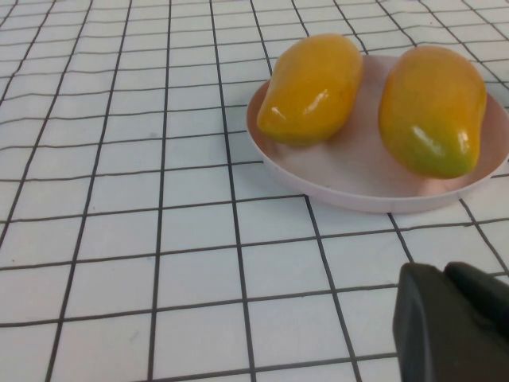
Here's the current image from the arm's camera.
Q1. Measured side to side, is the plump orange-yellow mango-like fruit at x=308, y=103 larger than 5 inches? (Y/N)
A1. N

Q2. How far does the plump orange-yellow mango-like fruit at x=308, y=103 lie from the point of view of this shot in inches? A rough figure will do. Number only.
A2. 12

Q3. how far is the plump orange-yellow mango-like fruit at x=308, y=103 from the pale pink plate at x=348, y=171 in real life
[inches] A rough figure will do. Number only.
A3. 2

